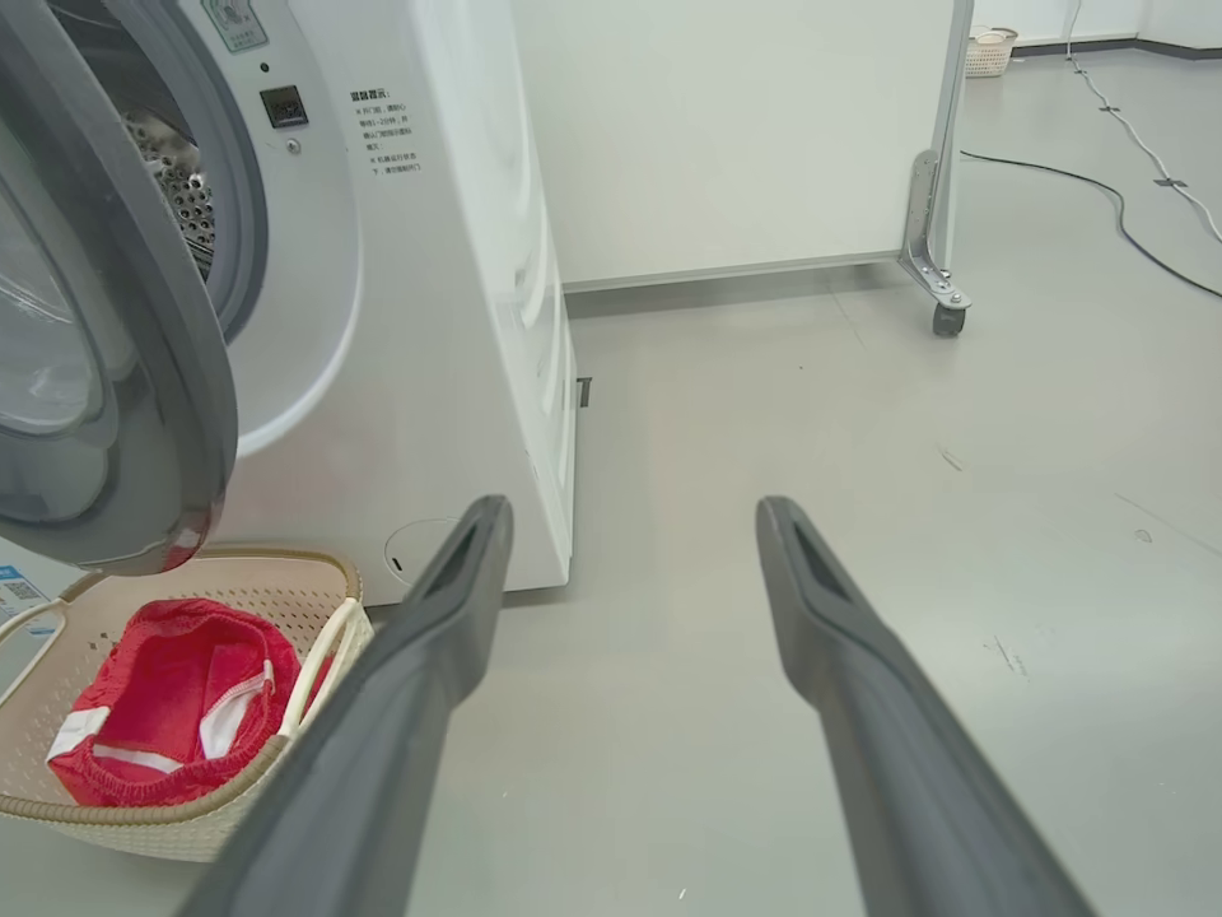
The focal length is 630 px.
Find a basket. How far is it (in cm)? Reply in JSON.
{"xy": [289, 587], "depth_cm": 54.2}
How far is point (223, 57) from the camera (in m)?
0.332
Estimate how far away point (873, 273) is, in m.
1.107
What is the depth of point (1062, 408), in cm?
76.4
